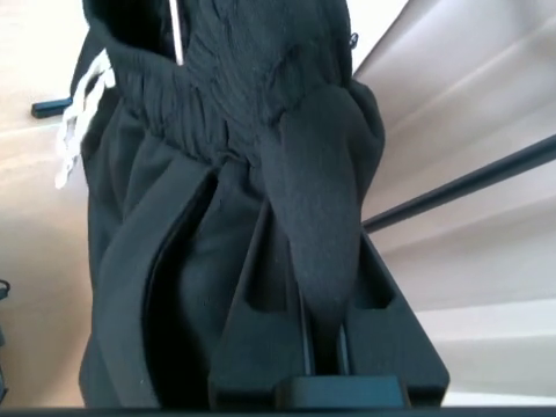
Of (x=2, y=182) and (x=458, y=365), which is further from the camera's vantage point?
(x=2, y=182)

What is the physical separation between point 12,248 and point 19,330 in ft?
0.71

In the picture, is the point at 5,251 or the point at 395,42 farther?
the point at 5,251

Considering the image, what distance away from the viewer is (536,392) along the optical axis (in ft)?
1.97

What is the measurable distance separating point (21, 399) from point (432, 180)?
1044mm

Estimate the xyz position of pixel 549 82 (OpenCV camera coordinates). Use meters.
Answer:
(0.347, -0.161, 0.470)

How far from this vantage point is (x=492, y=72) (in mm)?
540

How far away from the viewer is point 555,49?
0.47 m

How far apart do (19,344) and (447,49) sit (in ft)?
3.75

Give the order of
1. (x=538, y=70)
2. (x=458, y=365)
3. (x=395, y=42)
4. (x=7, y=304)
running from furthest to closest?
(x=7, y=304)
(x=458, y=365)
(x=395, y=42)
(x=538, y=70)

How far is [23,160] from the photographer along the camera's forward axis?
3.548 feet

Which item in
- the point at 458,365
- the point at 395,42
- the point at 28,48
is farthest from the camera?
the point at 28,48

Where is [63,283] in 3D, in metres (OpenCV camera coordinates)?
(-0.597, 0.208, 1.029)

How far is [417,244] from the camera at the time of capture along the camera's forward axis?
30.27 inches

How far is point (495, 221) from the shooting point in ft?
2.04

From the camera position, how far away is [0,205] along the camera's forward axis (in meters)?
1.01

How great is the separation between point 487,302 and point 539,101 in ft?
1.08

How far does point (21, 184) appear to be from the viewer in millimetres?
1055

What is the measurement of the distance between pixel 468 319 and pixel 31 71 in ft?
4.59

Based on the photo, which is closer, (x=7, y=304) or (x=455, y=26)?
(x=455, y=26)

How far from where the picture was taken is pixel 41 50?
4.012 ft

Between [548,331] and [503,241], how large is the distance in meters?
0.15

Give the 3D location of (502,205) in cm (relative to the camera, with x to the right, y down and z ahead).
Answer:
(37.5, -0.5, 61.7)
